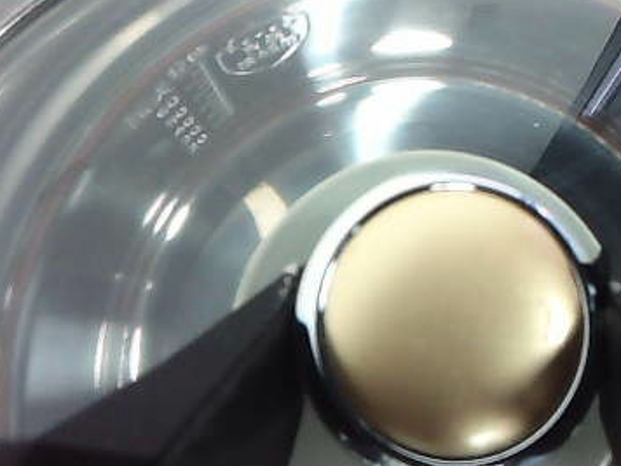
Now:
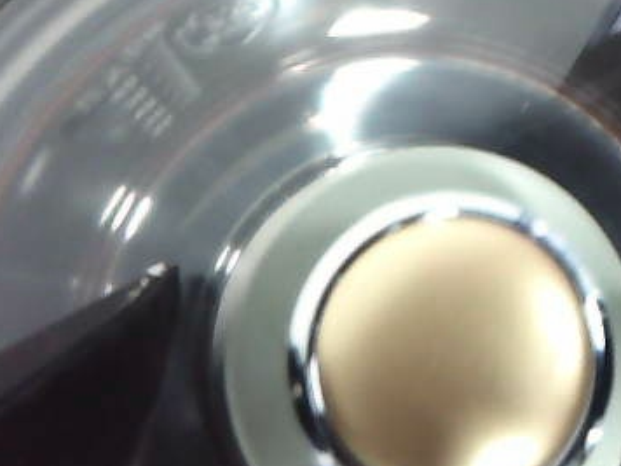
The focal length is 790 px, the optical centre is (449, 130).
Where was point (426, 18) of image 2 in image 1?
[446, 42]
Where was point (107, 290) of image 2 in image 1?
[156, 283]
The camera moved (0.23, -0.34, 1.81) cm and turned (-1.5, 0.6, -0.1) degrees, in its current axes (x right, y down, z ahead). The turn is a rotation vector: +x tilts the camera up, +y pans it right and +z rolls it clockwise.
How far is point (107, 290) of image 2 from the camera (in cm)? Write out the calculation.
Same point in image 1: (156, 283)
Lens distortion: small
With the camera's turn undone = (156, 283) rotated by (1.5, -0.6, 0.1) degrees = (148, 262)
Disparity in x = 148 - 107 = 41 px
Pixels from centre = 148 - 449 = -301 px
Depth = (focal length * move right - pixels from centre * move ahead) / disparity = (790 * 0.23 - (-301) * 1.81) / 41 = (181.7 - (-544.81)) / 41 = 726.51 / 41 = 17.7 cm
